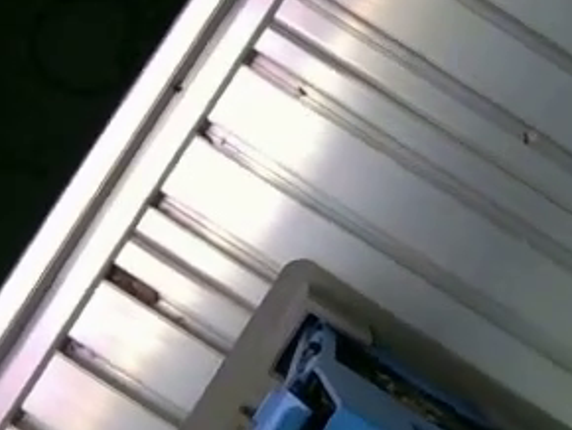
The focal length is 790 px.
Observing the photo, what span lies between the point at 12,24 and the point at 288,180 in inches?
38.62

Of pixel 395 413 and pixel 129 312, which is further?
pixel 129 312

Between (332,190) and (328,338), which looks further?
(332,190)

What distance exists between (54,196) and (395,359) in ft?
3.162

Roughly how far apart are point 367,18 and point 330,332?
15.2cm

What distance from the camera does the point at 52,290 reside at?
0.380 metres

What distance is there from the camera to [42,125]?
1.217 meters

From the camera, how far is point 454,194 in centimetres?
36.4

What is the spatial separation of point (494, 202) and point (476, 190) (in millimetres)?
10

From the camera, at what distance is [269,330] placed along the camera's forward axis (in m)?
0.361

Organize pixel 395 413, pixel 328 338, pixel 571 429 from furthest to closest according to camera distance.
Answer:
1. pixel 571 429
2. pixel 328 338
3. pixel 395 413

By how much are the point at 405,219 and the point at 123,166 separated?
0.136 m

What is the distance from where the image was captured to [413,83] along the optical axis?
36.5 cm

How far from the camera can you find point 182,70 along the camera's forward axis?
0.374 m

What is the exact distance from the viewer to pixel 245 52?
1.213ft

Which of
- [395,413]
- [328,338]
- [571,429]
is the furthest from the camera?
[571,429]

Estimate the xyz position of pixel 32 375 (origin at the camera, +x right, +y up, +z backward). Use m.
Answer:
(-0.117, -0.074, -0.379)

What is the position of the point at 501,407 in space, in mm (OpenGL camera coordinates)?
(100, -89, -357)

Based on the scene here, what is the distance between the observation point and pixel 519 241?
0.361 meters

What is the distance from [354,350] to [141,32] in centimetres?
98.6

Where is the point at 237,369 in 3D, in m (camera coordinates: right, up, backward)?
(-0.021, -0.070, -0.363)

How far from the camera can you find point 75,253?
380mm
